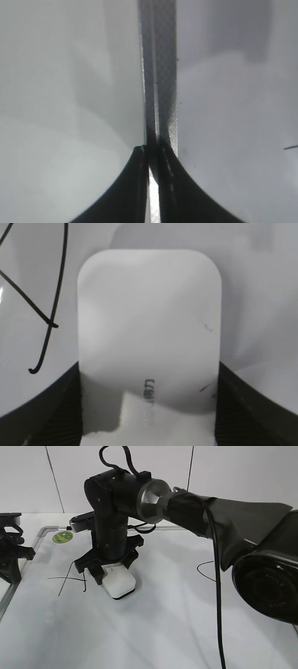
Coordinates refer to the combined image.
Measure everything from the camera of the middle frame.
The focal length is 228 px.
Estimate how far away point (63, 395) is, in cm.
8.3
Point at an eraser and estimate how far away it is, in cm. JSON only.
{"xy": [149, 339], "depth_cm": 9.8}
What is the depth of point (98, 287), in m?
0.10
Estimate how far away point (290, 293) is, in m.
0.13
